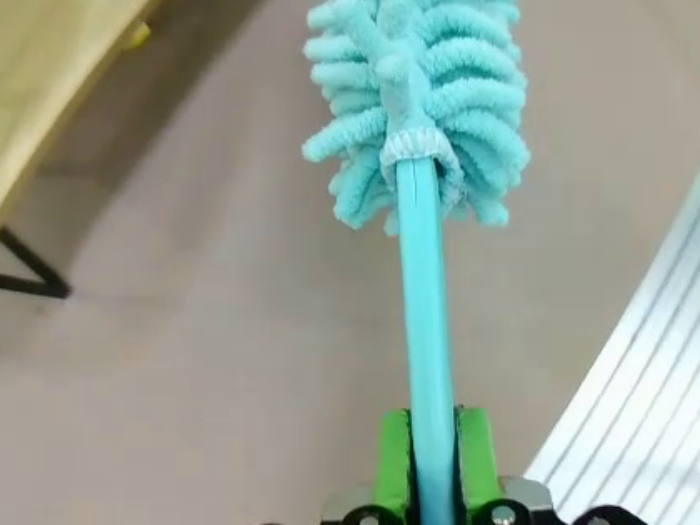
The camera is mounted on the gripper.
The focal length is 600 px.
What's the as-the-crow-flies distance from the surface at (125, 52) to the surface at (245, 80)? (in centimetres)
12.1 cm

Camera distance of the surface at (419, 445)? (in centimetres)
12.6 cm

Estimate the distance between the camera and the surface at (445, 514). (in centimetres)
12.3 cm

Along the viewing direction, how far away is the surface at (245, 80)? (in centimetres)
49.7 cm

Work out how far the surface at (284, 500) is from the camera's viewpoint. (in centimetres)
45.3 cm

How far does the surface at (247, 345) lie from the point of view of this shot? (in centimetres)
46.9 cm

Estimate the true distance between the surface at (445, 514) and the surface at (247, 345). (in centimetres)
36.1 cm

